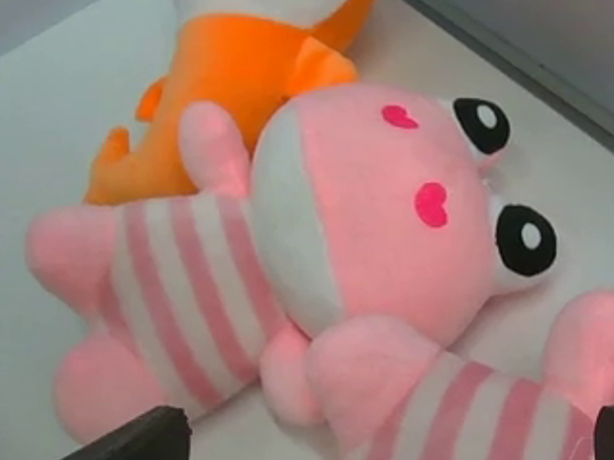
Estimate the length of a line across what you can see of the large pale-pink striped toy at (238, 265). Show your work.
Physical span ≈ 19.6 cm
Edge pixels: (48, 289), (550, 226)
Span in the image = √((550 − 48)² + (289 − 226)²) = 506 px
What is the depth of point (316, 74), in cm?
36.2
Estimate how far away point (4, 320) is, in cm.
38.1
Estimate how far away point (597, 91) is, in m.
0.424
